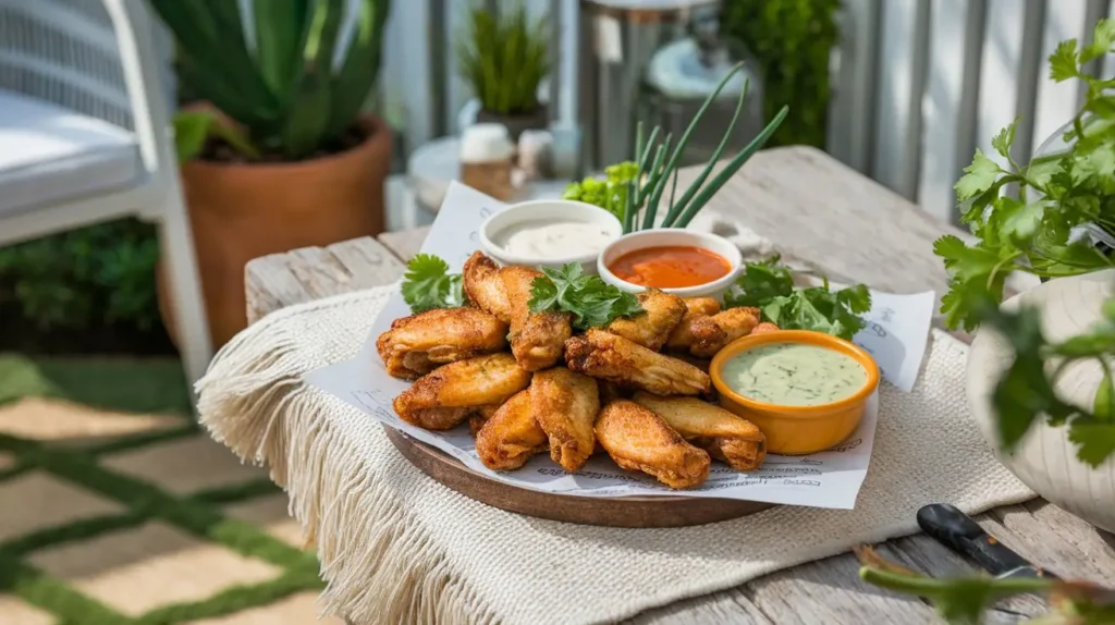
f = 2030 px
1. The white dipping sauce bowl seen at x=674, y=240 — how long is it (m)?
0.096 m
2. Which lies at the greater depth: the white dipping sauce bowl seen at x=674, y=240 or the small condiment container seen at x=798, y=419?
The white dipping sauce bowl
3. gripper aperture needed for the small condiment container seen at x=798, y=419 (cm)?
9.2 cm
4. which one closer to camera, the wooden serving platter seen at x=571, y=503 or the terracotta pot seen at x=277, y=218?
The wooden serving platter
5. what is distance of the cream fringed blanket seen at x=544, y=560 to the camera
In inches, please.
45.2 in
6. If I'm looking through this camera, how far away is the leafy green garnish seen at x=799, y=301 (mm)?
1317 mm
